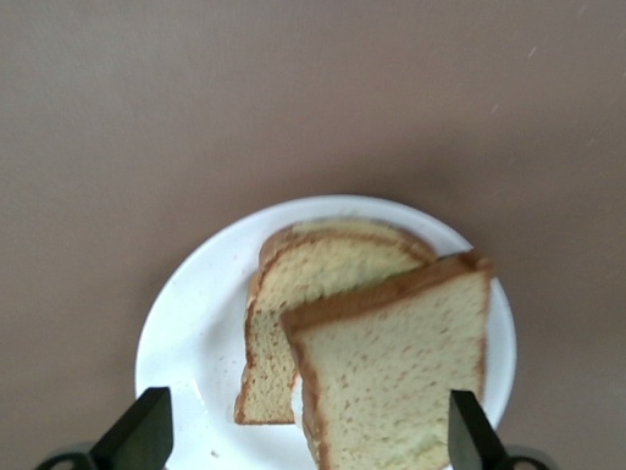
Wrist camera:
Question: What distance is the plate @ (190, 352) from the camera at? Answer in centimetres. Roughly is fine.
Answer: 28 cm

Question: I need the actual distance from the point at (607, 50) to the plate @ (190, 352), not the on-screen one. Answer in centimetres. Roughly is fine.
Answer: 31 cm

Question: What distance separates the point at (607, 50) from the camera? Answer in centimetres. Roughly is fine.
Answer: 27 cm

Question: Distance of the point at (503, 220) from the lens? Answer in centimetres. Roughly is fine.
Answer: 30 cm

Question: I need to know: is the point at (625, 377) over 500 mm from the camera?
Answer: no

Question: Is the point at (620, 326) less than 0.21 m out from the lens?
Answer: no

